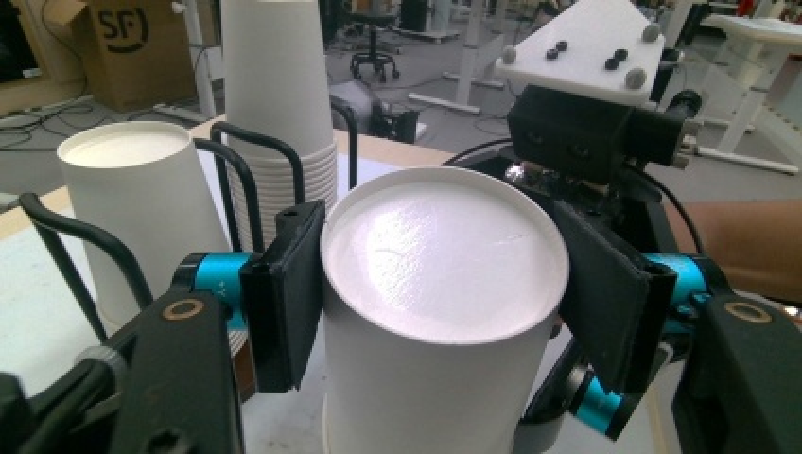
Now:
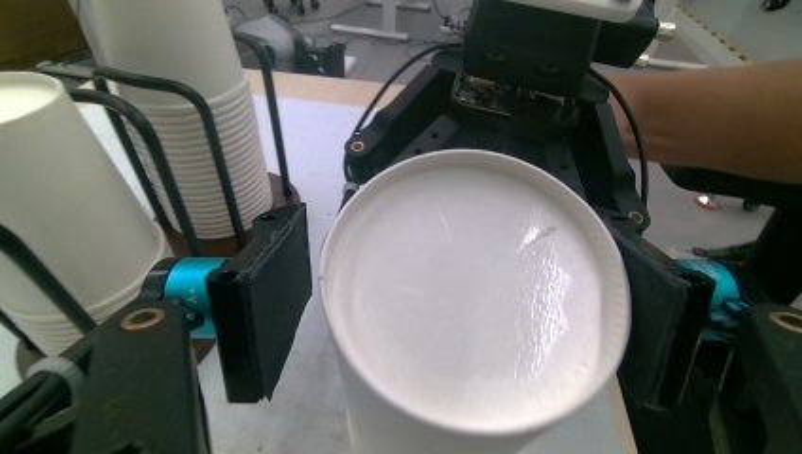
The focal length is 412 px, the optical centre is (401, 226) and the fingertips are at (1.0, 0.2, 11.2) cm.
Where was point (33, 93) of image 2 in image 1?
[169, 141]
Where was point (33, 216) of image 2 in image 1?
[144, 239]
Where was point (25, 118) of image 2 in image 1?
[159, 161]
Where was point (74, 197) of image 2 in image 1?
[179, 229]
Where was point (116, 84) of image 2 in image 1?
[228, 136]
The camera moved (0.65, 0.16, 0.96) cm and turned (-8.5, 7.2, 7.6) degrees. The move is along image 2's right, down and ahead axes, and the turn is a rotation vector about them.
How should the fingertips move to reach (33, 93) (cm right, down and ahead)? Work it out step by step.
Same point in image 1: (169, 141)
Lens distortion: small
Without the rotation = (169, 141) rotated by (8.5, -7.2, -7.6) degrees = (69, 104)
Parallax in x = 69 − 33 = 36 px
Pixels from centre = 69 − 401 = -332 px
Depth = (focal length × move right − pixels from centre × move ahead) / parallax = (412 × 0.65 − (-332) × 0.96) / 36 = (267.8 − (-318.72)) / 36 = 586.52 / 36 = 16.3 cm
Right of the camera = (x − centre x) × depth / focal length = (33 − 401) × 16.3 / 412 = -14.6 cm
Down from the camera = (y − centre y) × depth / focal length = (93 − 226) × 16.3 / 412 = -5.3 cm
From the fingertips = (right, down, depth) − fingertips = (-14.6, -5.3, 16.3) − (1.0, 0.2, 11.2) = (-15.6, -5.5, 5.1) cm
Would the fingertips close on that exact spot? no
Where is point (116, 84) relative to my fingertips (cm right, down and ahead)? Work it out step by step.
Same point in image 1: (228, 136)
Lens distortion: small, but the shift is too small to rely on once the turn is undone
Estimated depth ≈ 22.3 cm
Right of the camera ≈ -15.6 cm
Down from the camera ≈ -7.8 cm
From the fingertips = (right, down, depth) − fingertips = (-15.6, -7.8, 22.3) − (1.0, 0.2, 11.2) = (-16.6, -8.0, 11.1) cm
Would the fingertips close on that exact spot? no
